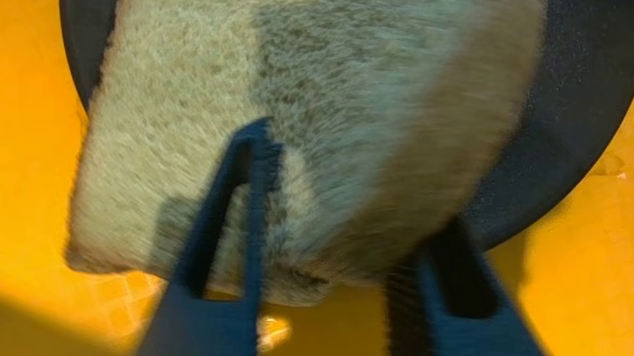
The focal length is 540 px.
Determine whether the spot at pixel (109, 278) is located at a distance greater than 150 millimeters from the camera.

Yes

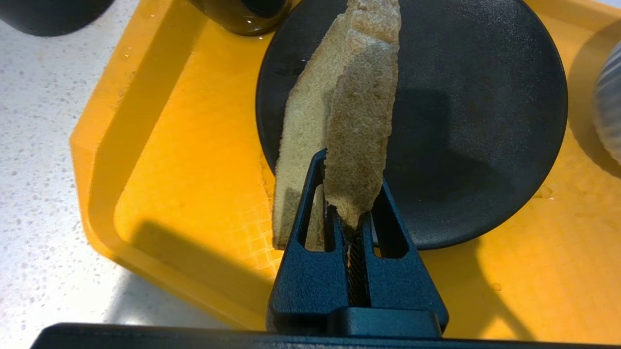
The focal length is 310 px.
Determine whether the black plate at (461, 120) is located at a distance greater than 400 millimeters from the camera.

No

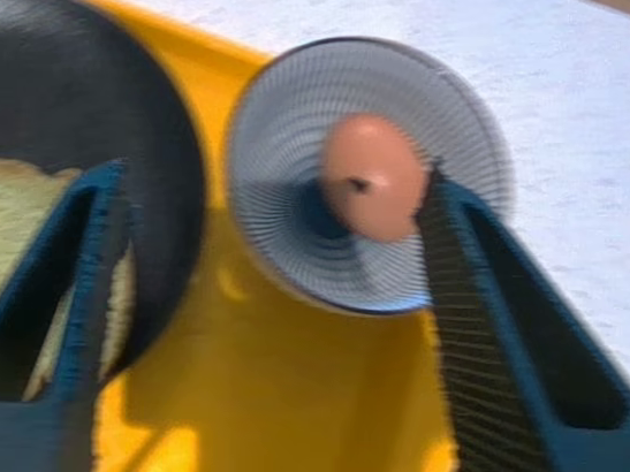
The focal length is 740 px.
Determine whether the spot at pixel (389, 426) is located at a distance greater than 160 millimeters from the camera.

Yes

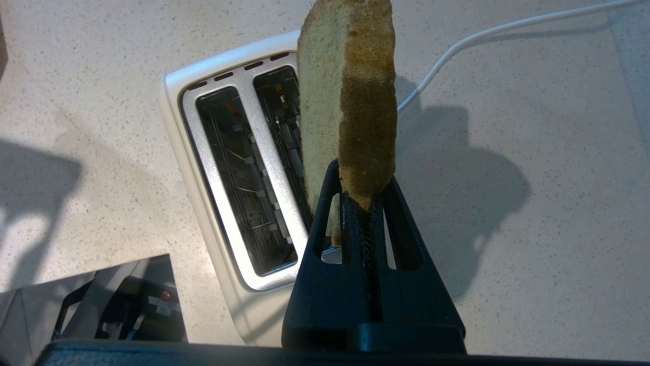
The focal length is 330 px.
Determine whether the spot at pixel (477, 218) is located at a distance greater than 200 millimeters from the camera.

Yes

